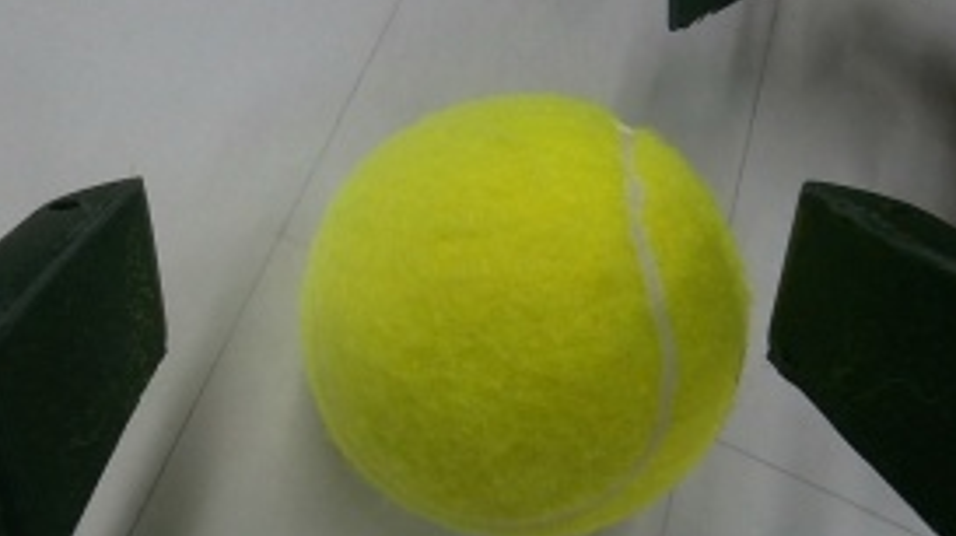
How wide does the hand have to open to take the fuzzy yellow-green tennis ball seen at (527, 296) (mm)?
58 mm, roughly.

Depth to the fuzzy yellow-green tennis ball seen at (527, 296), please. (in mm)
Looks like 87 mm.

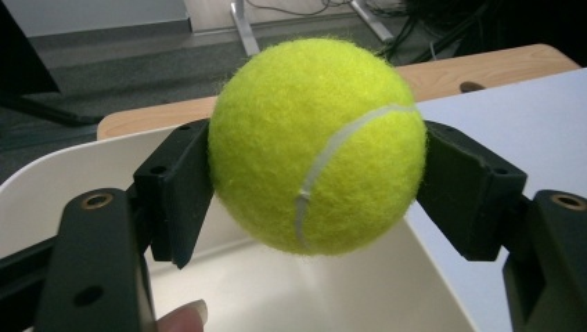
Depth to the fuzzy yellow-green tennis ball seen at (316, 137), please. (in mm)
Looks like 78 mm.

